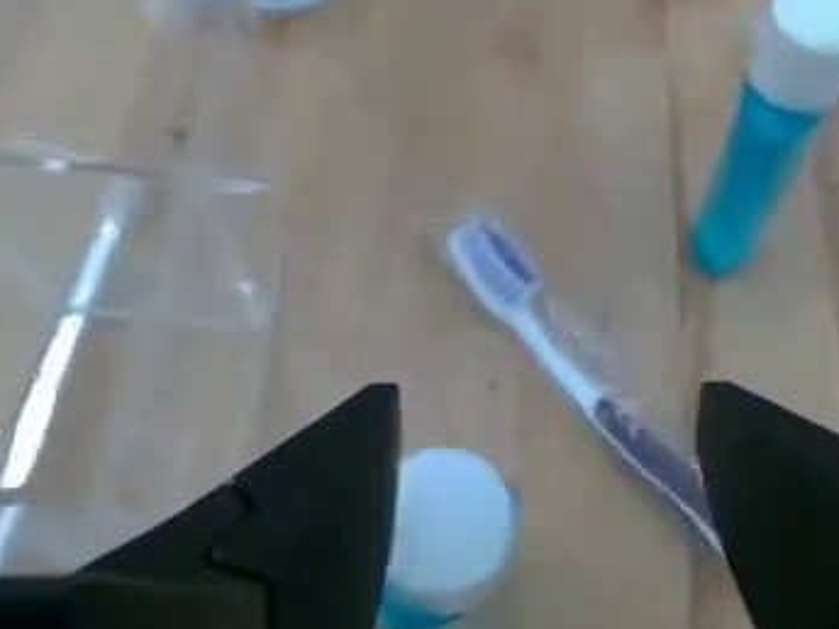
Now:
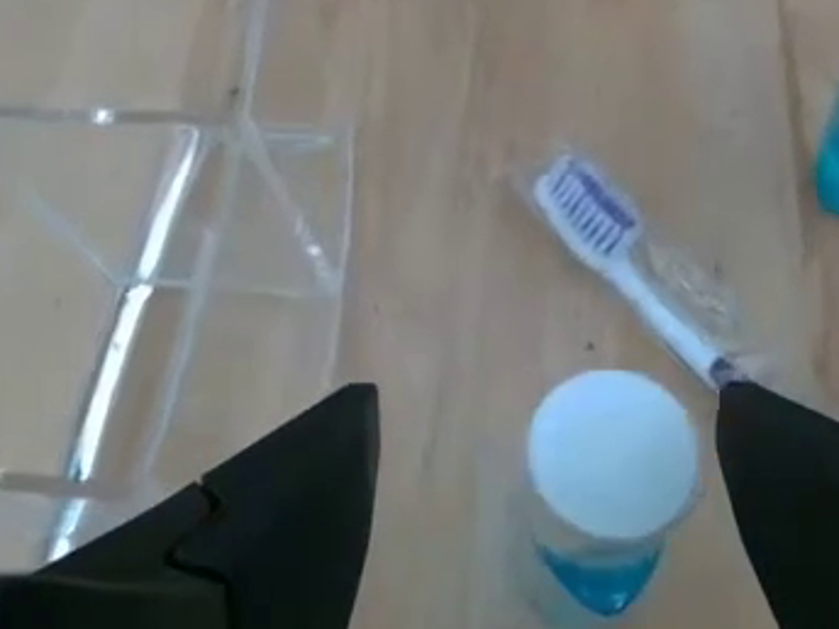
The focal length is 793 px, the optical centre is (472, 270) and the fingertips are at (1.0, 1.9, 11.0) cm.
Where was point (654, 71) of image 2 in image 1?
[559, 142]
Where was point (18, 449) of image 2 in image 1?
out of view
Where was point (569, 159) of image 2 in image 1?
[480, 219]
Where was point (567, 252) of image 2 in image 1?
[474, 300]
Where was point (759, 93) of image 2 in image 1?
[648, 167]
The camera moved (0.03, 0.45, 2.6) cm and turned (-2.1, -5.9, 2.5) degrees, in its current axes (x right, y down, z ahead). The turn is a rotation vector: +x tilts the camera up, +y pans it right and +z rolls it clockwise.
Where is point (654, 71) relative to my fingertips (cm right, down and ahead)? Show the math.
In image 1: (559, 142)
Lens distortion: small
With the camera's turn undone = (559, 142) rotated by (2.1, 5.9, -2.5) degrees = (637, 104)
Disparity in y = 104 − 71 = 33 px
Pixels from centre = 104 − 270 = -166 px
Depth = (focal length × move down − pixels from centre × move ahead) ÷ disparity = (793 × 0.45 − (-166) × 2.6) ÷ 33 = (356.85 − (-431.6)) ÷ 33 = 788.45 ÷ 33 = 23.9 cm
Right of the camera = (x − centre x) × depth ÷ focal length = (654 − 472) × 23.9 ÷ 793 = 5.5 cm
Down from the camera = (y − centre y) × depth ÷ focal length = (71 − 270) × 23.9 ÷ 793 = -6.0 cm
From the fingertips = (right, down, depth) − fingertips = (5.5, -6.0, 23.9) − (1.0, 1.9, 11.0) = (4.5, -7.9, 12.9) cm
Between the fingers? no
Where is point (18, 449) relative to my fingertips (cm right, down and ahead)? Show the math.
In image 1: out of view, so can't triangulate
Depth ≈ 20.5 cm
Right of the camera ≈ -11.9 cm
Down from the camera ≈ 4.7 cm
From the fingertips = (right, down, depth) − fingertips = (-11.9, 4.7, 20.5) − (1.0, 1.9, 11.0) = (-12.9, 2.8, 9.5) cm
Between the fingers? no
